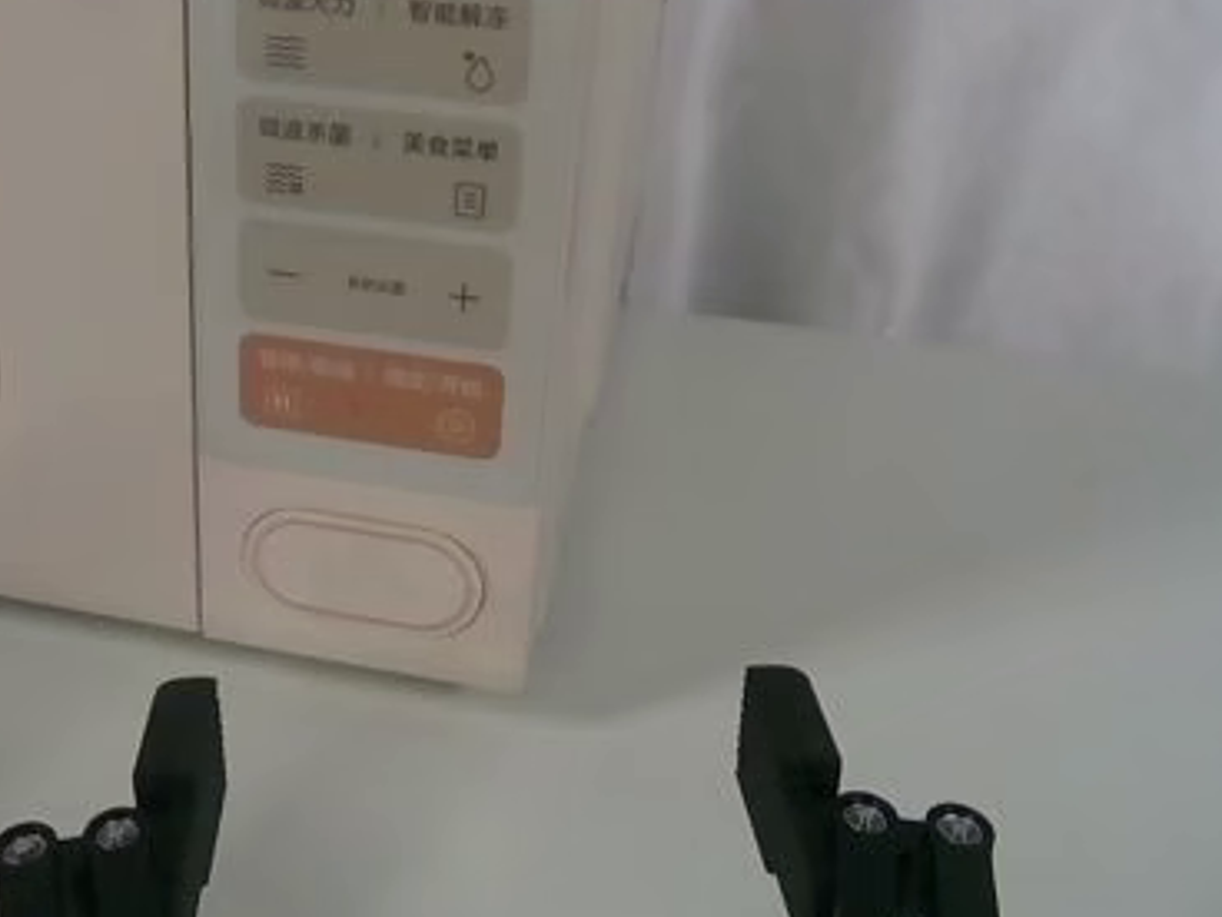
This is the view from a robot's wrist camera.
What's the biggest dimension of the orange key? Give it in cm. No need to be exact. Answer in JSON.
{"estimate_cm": 6}
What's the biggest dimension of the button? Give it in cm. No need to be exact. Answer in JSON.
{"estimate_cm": 6}
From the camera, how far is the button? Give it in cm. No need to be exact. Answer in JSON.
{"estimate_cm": 30}
